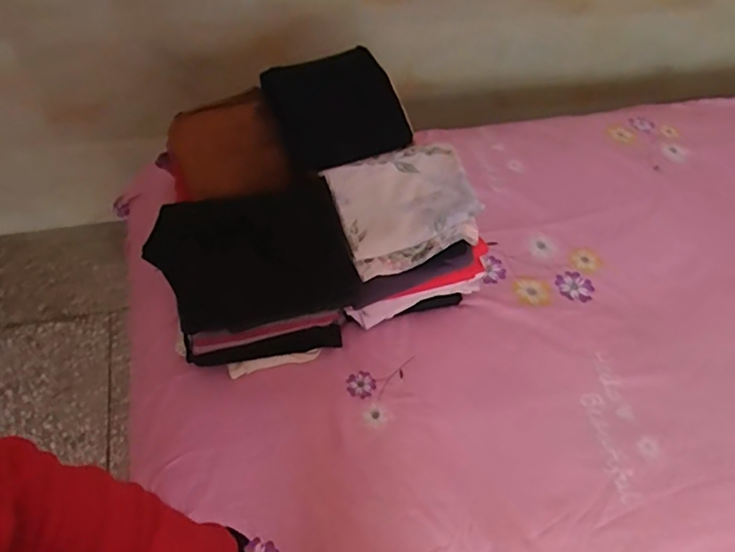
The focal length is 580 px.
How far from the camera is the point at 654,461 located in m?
0.854

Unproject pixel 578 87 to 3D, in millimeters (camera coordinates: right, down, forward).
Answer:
(562, -500, 1543)

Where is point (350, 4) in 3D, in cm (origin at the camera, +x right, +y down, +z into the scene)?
(-3.8, -59.8, 127.8)

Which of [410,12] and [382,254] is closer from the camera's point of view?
[382,254]

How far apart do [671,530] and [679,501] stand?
4.5 centimetres

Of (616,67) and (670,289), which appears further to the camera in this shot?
(616,67)

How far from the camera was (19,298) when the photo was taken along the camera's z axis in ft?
4.889

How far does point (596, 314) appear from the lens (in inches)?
39.57

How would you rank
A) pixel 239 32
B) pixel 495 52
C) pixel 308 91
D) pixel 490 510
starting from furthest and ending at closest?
pixel 495 52 → pixel 239 32 → pixel 308 91 → pixel 490 510

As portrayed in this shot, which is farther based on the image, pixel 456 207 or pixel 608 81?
pixel 608 81

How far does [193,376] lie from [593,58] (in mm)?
1252

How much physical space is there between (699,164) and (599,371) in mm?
583

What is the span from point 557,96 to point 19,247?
1484 mm

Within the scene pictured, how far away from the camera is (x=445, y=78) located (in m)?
1.468

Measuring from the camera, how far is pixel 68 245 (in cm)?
155.6

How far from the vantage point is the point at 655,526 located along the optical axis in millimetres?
799

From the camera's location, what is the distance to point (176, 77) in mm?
1322

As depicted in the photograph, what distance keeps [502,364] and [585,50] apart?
94.6cm

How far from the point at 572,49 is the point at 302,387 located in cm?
112.9

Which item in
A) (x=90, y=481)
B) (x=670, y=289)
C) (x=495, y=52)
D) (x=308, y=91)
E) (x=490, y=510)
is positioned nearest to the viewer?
(x=90, y=481)

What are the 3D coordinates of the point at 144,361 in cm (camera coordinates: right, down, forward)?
(-36.0, 13.7, 93.9)

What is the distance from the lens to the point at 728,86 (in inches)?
59.12

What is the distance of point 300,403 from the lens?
2.779ft
